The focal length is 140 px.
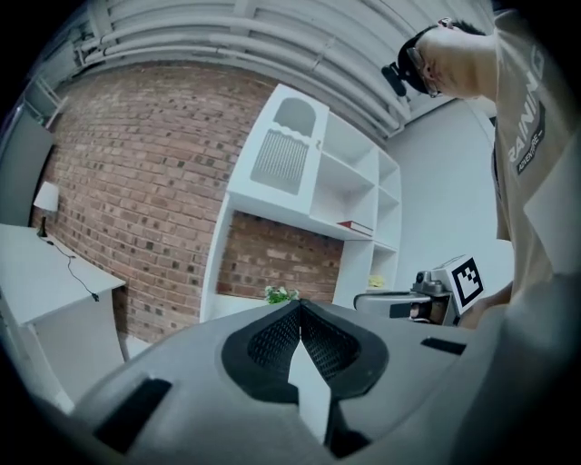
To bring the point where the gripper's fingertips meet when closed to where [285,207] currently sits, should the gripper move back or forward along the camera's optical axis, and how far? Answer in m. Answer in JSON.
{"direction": "forward", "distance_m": 0.360}

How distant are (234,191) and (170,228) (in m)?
0.489

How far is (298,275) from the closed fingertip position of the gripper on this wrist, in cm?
73.8

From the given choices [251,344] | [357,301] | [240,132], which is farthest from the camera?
[240,132]

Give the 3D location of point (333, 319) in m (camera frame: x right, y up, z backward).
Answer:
(0.024, -0.053, -0.074)

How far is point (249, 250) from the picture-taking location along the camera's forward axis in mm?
718

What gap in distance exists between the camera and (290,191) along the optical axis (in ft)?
1.599

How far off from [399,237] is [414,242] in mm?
365

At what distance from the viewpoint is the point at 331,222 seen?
0.566 metres

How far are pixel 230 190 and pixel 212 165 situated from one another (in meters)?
0.433

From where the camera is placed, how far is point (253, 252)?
726 mm

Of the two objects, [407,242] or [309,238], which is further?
[407,242]

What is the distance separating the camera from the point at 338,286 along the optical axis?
0.805 m

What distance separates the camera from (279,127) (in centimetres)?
47.5

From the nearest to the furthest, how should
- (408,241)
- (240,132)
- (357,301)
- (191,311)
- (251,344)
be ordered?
1. (251,344)
2. (357,301)
3. (191,311)
4. (240,132)
5. (408,241)

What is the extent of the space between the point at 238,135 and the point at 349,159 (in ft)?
2.585

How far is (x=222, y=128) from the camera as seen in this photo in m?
0.678

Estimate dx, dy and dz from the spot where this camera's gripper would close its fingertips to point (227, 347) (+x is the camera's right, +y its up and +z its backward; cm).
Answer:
(-3.7, 0.3, 6.4)

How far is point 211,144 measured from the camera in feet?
2.142

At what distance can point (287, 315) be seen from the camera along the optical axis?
3.33 inches

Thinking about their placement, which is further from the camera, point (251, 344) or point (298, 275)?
point (298, 275)

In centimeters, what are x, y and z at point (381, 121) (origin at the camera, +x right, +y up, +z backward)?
(89.2, 113.8, -102.8)

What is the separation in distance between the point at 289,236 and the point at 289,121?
593 millimetres

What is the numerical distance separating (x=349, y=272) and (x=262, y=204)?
61.3cm

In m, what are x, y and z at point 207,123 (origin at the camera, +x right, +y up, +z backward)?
(-0.543, 0.687, -0.638)

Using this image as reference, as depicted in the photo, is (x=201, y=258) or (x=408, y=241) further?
(x=408, y=241)

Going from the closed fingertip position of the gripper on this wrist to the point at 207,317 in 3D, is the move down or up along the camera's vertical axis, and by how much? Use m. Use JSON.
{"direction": "down", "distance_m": 0.267}
